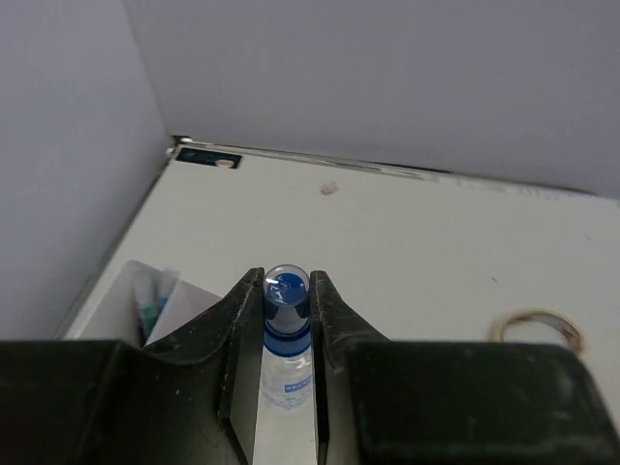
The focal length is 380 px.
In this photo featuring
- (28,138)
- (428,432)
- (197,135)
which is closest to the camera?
(428,432)

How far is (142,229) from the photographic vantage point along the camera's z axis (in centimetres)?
54.3

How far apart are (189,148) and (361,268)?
0.36 meters

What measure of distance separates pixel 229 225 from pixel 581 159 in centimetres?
53.8

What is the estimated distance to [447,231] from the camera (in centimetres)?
54.7

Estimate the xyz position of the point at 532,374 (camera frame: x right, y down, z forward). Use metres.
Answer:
(0.020, 0.012, 0.033)

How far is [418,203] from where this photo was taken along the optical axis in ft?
1.90

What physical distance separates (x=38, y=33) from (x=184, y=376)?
0.49 m

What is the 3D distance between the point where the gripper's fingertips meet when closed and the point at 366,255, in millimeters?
382

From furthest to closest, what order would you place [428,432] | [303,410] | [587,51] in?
[587,51], [303,410], [428,432]

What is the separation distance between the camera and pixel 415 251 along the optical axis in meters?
0.52

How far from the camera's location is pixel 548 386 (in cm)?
3.3

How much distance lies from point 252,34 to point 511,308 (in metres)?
0.49

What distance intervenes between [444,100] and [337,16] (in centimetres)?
18.8

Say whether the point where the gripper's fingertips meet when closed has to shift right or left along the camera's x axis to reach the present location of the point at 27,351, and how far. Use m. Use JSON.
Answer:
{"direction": "left", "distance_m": 0.020}

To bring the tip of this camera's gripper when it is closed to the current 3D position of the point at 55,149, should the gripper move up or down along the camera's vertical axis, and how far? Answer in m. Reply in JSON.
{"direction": "up", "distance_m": 0.118}

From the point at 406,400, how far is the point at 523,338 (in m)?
0.50

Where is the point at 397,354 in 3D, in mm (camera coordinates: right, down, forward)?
(8, 10, 34)

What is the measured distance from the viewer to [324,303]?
105 millimetres

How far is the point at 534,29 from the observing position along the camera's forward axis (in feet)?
1.45

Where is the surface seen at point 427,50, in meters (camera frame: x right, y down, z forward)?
(0.161, -0.238, 0.485)

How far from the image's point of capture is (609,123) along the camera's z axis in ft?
1.69

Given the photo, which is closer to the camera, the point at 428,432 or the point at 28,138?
the point at 428,432

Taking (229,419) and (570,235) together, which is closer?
(229,419)

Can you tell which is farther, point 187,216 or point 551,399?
point 187,216

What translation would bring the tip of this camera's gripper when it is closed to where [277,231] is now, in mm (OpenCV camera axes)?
(-31, -24, 394)

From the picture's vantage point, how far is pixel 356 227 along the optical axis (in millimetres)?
549
